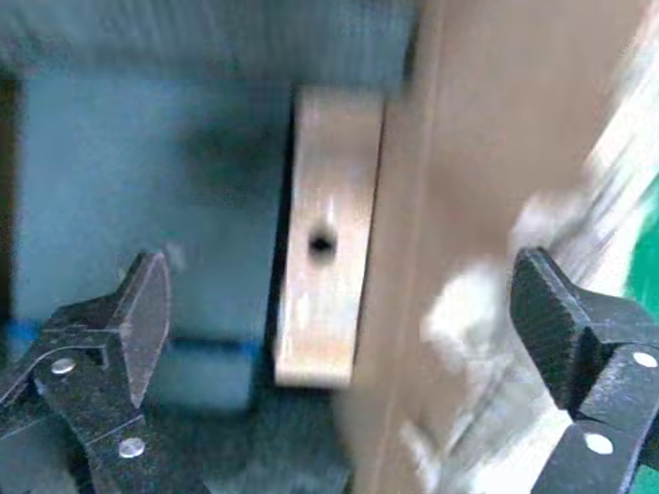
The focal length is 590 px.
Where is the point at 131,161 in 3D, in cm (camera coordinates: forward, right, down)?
(32.6, -11.1, -4.8)

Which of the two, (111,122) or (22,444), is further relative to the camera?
(111,122)

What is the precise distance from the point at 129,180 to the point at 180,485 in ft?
0.905

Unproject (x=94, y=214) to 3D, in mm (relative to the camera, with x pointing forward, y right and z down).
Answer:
(330, -134, -19)

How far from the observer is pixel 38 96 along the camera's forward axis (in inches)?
12.25

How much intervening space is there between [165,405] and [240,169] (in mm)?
154

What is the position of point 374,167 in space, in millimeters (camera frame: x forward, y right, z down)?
(334, 25, -45)

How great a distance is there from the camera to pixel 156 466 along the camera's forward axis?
0.266ft

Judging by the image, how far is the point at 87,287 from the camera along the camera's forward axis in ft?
1.116

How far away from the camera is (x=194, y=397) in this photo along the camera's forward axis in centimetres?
36.6

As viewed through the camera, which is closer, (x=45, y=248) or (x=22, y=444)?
(x=22, y=444)

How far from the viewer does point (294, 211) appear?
337 mm

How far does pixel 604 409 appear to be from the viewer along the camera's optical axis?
9.4 cm

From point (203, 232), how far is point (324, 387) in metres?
0.126

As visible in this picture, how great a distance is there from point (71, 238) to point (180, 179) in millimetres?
72

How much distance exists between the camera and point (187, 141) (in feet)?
1.075

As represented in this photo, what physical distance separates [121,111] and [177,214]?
6.5cm

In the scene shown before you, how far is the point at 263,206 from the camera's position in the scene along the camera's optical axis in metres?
0.346

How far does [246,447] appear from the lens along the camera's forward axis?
1.119 ft

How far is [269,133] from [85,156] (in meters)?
0.103

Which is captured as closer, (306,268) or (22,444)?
(22,444)
